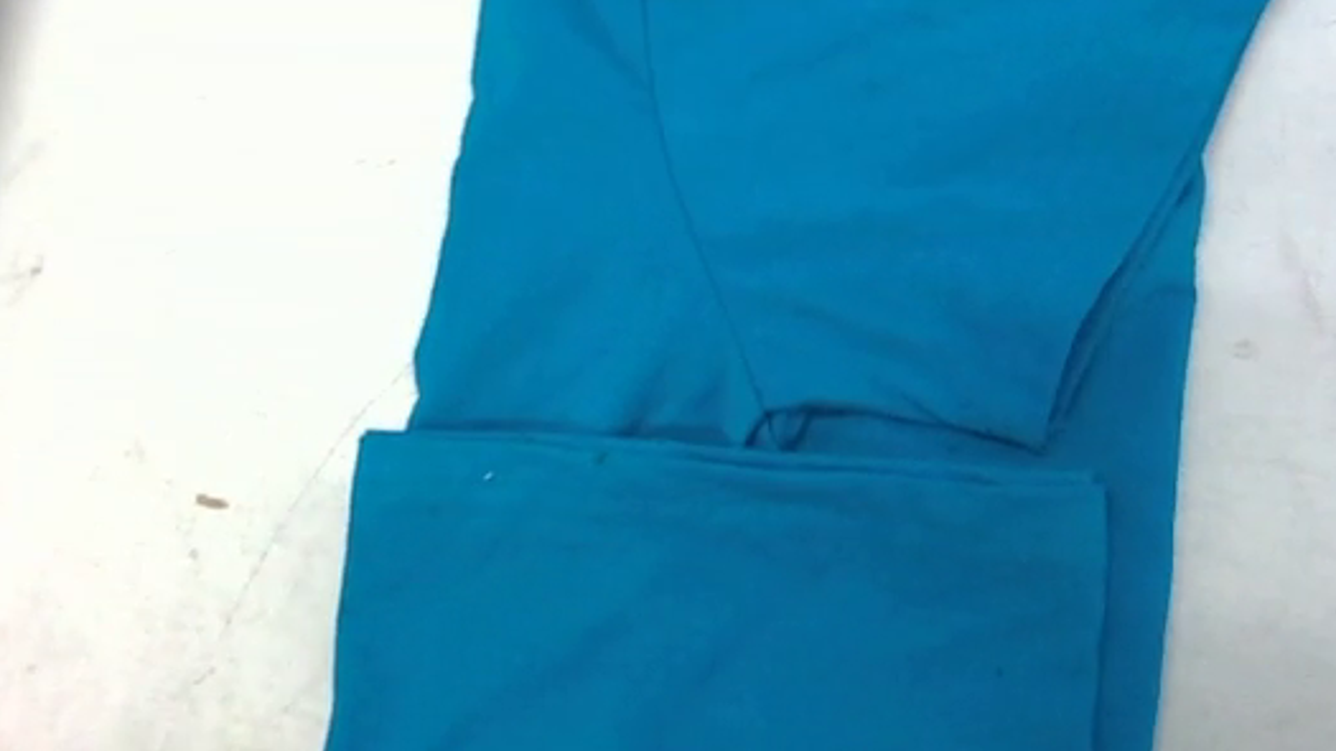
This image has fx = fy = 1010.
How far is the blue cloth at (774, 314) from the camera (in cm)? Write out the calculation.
Real size ≈ 20.1 cm
Opposite edges: (443, 255), (1182, 387)
Apparent size = √((1182 − 443)² + (387 − 255)²) = 751 px
Depth = focal length × real size / apparent size = 1010 × 20.1 / 751 = 27.0 cm
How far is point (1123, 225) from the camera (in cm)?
24.9
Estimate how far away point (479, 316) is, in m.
0.29
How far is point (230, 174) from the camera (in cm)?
32.8
